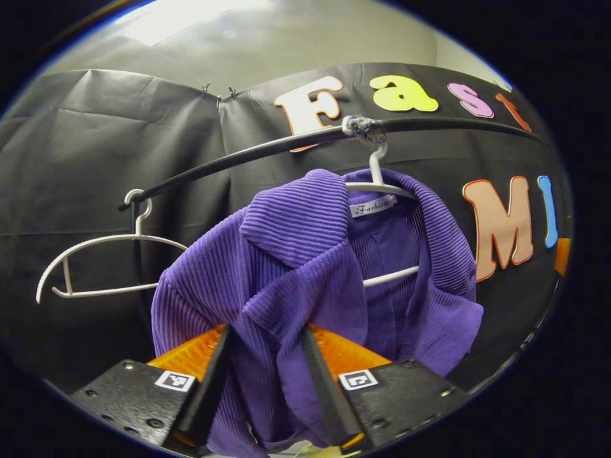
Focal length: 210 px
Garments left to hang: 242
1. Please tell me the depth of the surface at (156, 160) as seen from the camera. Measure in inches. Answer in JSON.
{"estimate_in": 17.1}
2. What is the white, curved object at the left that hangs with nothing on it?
It is an empty clothes hanger.
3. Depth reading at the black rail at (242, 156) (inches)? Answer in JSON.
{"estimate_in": 8.1}
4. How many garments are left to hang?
There are 242 garments left to hang.
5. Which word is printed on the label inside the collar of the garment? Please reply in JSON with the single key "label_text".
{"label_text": "Fashion"}
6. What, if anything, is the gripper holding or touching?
The gripper appears to be touching the front of the purple garment.
